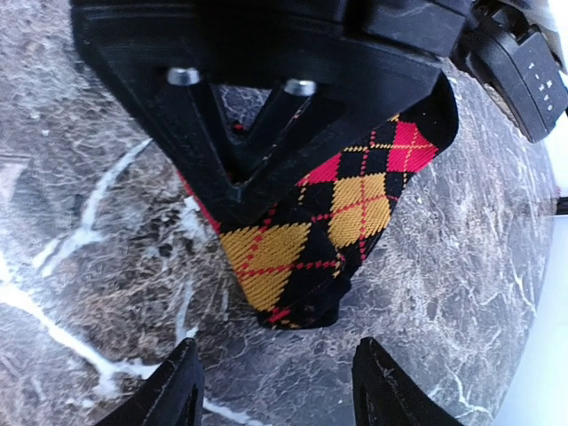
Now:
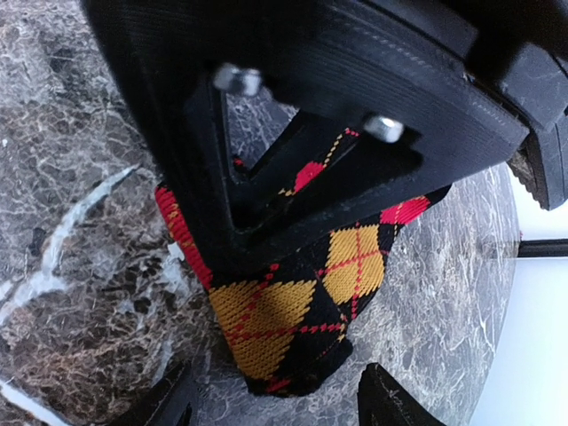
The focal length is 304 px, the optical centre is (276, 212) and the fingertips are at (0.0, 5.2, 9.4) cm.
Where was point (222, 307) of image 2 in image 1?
[230, 249]
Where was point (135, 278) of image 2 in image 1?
[158, 227]
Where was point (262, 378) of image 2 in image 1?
[266, 309]
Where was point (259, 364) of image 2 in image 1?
[263, 297]
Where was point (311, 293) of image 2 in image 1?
[306, 234]
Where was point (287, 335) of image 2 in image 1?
[285, 270]
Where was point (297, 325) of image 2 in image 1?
[294, 262]
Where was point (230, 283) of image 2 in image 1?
[235, 229]
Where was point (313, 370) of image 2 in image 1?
[310, 302]
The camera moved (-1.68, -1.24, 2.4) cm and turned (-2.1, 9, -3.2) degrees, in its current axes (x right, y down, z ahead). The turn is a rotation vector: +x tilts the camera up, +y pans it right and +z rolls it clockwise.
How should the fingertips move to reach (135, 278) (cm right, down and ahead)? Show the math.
Same point in image 1: (158, 227)
Lens distortion: too large to triangulate
Depth by eye: about 8.5 cm
Right of the camera: about -4.3 cm
Down from the camera: about 2.0 cm
From the fingertips = (right, down, depth) - fingertips = (-4.3, 2.0, 8.5) - (0.0, 5.2, 9.4) = (-4.3, -3.2, -0.9) cm
Between the fingers? no
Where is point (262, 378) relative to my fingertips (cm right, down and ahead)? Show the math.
Same point in image 1: (266, 309)
Lens distortion: too large to triangulate
Depth by eye: about 8.6 cm
Right of the camera: about -0.4 cm
Down from the camera: about 5.2 cm
From the fingertips = (right, down, depth) - fingertips = (-0.4, 5.2, 8.6) - (0.0, 5.2, 9.4) = (-0.4, 0.0, -0.8) cm
Between the fingers? yes
